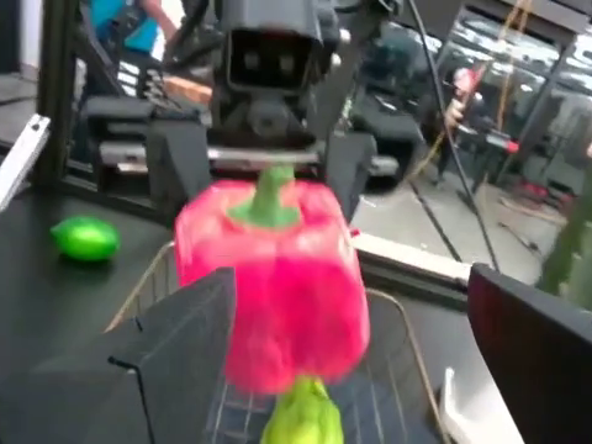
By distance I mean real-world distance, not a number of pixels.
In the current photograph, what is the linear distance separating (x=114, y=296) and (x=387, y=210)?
9.881 feet

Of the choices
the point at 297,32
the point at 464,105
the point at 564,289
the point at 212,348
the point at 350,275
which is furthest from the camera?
the point at 464,105

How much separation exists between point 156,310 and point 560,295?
37.0 cm

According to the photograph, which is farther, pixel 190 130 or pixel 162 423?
pixel 190 130

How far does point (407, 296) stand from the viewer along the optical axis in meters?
0.629

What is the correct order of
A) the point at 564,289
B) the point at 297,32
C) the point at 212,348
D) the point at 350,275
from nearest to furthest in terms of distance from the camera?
the point at 212,348
the point at 350,275
the point at 297,32
the point at 564,289

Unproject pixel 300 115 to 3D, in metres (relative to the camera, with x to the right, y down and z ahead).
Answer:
(0.003, -0.062, 0.234)

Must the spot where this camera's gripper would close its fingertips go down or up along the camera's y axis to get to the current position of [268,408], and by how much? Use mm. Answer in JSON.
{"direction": "down", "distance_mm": 155}

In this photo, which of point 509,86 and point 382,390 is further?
point 509,86

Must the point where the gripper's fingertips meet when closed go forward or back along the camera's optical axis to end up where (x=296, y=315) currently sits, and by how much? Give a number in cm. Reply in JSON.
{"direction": "forward", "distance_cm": 2.3}

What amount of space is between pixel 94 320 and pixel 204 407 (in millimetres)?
377

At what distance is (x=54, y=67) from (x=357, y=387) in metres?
0.538

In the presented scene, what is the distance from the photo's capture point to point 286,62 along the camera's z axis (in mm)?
212

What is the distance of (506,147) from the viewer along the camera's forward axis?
156.87 inches

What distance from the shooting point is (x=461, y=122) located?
13.189ft

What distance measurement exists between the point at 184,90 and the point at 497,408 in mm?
1558

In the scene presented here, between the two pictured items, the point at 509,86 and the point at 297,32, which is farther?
the point at 509,86

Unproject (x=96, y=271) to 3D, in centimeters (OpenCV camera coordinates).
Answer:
(-22.9, 5.8, 47.5)

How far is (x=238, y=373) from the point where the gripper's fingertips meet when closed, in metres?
0.052

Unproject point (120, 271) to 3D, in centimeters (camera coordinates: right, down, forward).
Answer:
(-20.7, 5.9, 48.7)

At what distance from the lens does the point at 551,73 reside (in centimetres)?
408.2

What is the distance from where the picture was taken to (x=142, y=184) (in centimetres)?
23.6

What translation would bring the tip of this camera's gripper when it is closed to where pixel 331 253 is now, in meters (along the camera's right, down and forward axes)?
(-0.006, -0.008, 0.019)

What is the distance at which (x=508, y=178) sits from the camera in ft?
14.934

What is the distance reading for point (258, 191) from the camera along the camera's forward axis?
0.137m

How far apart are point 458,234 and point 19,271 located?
332.7cm

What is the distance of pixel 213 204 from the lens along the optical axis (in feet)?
0.463
